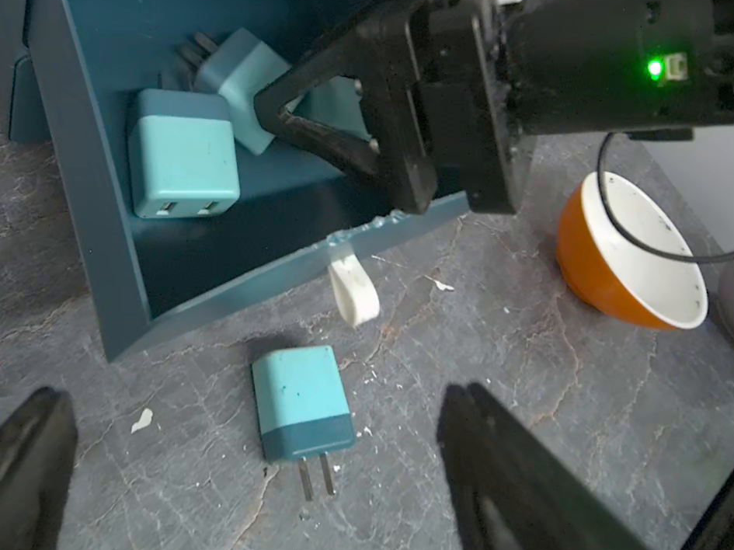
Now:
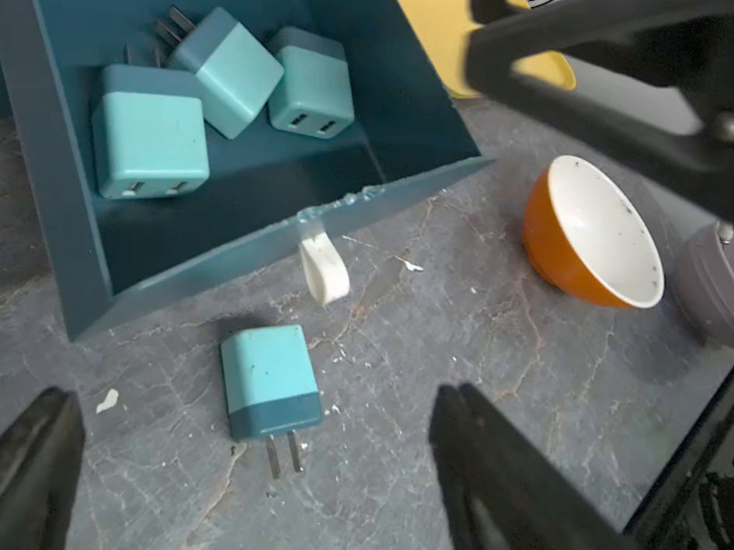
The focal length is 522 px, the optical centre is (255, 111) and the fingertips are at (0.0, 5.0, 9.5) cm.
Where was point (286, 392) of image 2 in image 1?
[318, 413]
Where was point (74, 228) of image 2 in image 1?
[111, 248]
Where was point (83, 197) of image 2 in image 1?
[120, 218]
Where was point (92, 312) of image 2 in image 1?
[129, 334]
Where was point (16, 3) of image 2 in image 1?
[56, 36]
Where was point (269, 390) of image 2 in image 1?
[301, 411]
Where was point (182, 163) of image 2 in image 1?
[214, 184]
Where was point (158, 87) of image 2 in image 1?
[190, 110]
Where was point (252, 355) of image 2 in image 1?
[283, 376]
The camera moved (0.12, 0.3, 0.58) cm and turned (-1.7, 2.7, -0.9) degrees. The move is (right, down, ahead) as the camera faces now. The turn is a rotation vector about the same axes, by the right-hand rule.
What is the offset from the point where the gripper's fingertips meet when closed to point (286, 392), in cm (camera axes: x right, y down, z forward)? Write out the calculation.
Match in image 1: (318, 413)
Lens distortion: small
With the camera's turn undone = (318, 413) rotated by (1.7, -2.7, 0.9) degrees = (288, 392)
Disparity in x = 288 - 286 = 2 px, too small to triangulate
Estimated depth: about 25.1 cm
Right of the camera: about 1.5 cm
Down from the camera: about 12.6 cm
Offset = (right, down, depth) - fingertips = (1.5, 12.6, 25.1) - (0.0, 5.0, 9.5) = (1.5, 7.6, 15.6) cm
Between the fingers? no
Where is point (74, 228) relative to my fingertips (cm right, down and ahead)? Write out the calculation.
Match in image 1: (111, 248)
Lens distortion: small
With the camera's turn undone = (111, 248) rotated by (1.7, -2.7, 0.9) degrees = (83, 231)
Disparity in x = 83 - 74 = 9 px, too small to triangulate
Estimated depth: about 15.1 cm
Right of the camera: about -5.2 cm
Down from the camera: about 3.1 cm
Offset = (right, down, depth) - fingertips = (-5.2, 3.1, 15.1) - (0.0, 5.0, 9.5) = (-5.2, -1.9, 5.6) cm
Between the fingers? no
